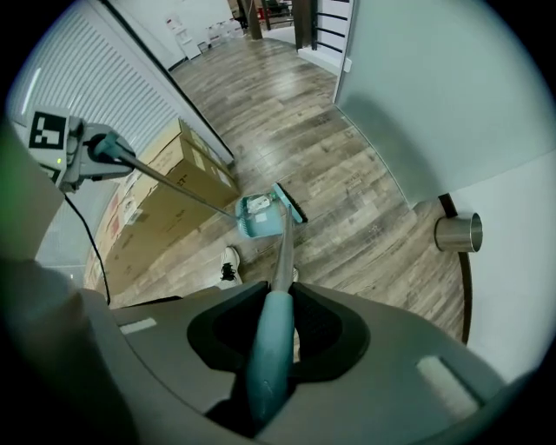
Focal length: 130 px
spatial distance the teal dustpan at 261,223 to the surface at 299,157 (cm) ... 45.9
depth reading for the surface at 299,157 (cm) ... 75.4
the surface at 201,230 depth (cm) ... 78.2
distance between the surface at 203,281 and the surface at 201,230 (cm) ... 33.7
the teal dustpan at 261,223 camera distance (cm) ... 72.8
